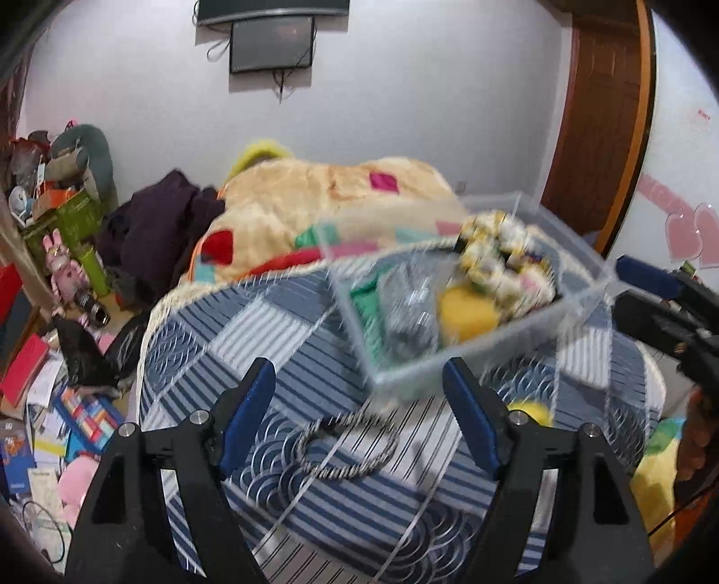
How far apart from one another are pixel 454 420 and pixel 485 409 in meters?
0.123

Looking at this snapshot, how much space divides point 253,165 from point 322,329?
52.40 inches

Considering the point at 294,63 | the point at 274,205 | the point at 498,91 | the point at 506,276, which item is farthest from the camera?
the point at 498,91

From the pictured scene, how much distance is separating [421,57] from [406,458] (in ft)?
5.610

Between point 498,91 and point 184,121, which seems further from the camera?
point 498,91

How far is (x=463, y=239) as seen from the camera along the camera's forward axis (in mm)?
217

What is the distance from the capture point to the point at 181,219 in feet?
1.612

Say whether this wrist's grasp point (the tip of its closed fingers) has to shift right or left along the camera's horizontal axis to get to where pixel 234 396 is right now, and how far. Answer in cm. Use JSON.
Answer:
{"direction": "left", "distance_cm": 4.1}

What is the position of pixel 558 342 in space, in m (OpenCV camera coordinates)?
(0.200, 0.052, 0.223)

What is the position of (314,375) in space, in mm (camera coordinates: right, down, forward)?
(-35, 67, 208)

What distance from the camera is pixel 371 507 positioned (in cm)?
13.8

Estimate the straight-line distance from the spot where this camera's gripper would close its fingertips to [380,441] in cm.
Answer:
8.2

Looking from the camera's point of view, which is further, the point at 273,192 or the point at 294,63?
the point at 294,63

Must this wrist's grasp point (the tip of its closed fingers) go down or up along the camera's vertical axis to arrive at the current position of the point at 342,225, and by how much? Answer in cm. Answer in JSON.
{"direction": "up", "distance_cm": 9.3}

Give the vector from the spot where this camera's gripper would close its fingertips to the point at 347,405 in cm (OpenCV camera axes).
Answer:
(-0.9, 5.0, 6.0)

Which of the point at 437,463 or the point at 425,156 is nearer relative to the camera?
the point at 437,463

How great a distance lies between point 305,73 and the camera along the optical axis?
103.5 cm

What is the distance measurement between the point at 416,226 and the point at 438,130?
1.526 meters

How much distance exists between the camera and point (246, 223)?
1.827ft

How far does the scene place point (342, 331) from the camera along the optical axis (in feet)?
0.783

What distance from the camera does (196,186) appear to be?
23.59 inches

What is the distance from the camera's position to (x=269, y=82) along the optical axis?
1014 mm

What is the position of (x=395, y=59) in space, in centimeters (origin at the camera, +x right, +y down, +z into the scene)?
(18.9, -123.0, 107.8)

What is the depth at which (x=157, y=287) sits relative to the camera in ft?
1.564

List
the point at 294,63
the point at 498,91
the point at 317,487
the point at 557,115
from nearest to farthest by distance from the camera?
1. the point at 317,487
2. the point at 294,63
3. the point at 498,91
4. the point at 557,115

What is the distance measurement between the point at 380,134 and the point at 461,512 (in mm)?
1607

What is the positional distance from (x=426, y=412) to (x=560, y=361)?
5.70 inches
